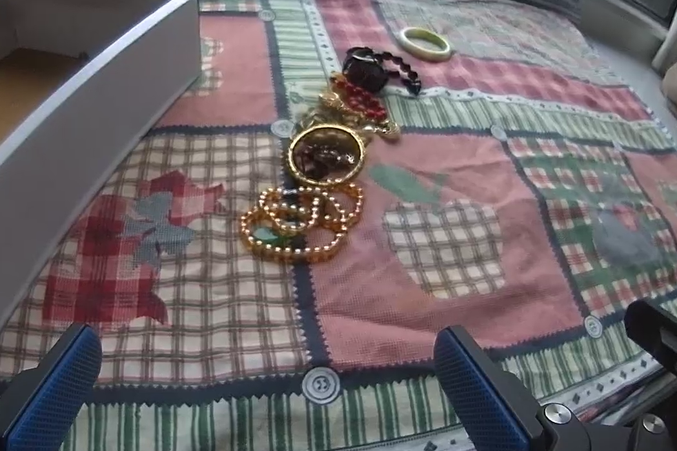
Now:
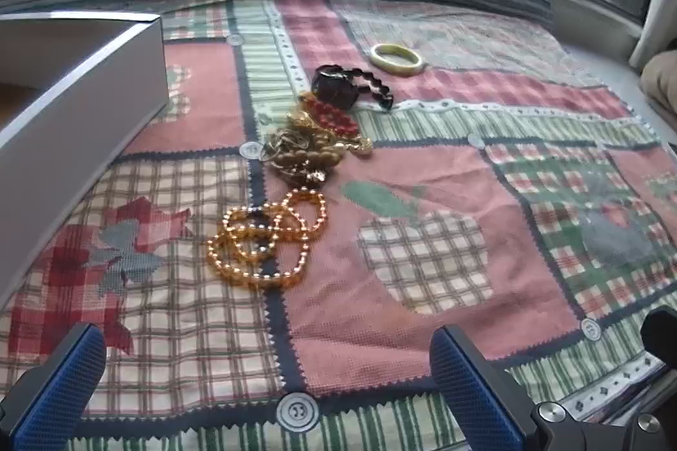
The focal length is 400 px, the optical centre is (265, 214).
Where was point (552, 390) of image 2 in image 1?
[552, 380]
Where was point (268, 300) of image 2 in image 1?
[297, 277]
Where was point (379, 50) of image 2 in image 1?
[408, 34]
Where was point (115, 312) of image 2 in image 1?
[149, 283]
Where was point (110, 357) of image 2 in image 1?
[144, 328]
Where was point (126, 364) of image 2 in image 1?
[160, 333]
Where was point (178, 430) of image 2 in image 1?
[209, 399]
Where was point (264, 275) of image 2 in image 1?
[293, 251]
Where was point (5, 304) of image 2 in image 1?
[39, 272]
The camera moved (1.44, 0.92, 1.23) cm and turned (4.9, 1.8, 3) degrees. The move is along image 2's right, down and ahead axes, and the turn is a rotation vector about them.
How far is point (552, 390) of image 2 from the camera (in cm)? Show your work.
Match in image 1: (552, 380)
Lens distortion: too large to triangulate
Depth by eye ~ 20.7 cm
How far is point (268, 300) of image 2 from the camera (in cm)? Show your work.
Match in image 1: (297, 277)
Lens distortion: small
With the camera's turn undone = (297, 277) rotated by (-4.9, -1.8, -3) degrees = (289, 311)
Parallax in x = 289 - 268 = 21 px
Pixels from centre = 289 - 265 = 24 px
Depth = (focal length * move right - pixels from centre * move ahead) / parallax = (400 * 1.44 - 24 * 1.23) / 21 = (576 - 29.52) / 21 = 546.48 / 21 = 26.0 cm
